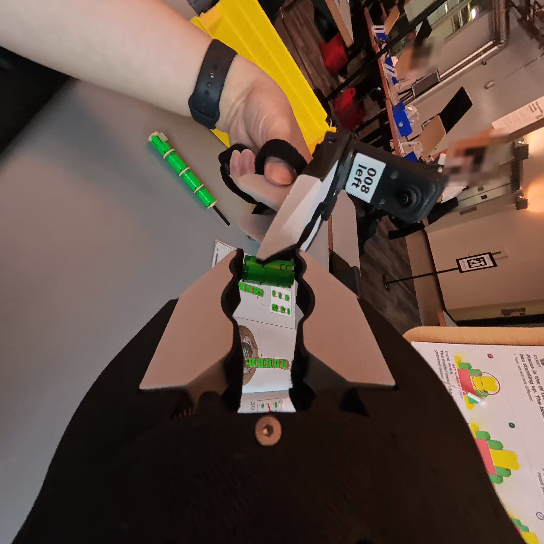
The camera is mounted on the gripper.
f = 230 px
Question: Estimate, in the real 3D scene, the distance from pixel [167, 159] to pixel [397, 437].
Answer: 33.3 cm

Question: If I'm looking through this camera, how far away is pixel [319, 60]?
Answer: 341.1 cm

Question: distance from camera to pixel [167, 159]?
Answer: 28.4 cm

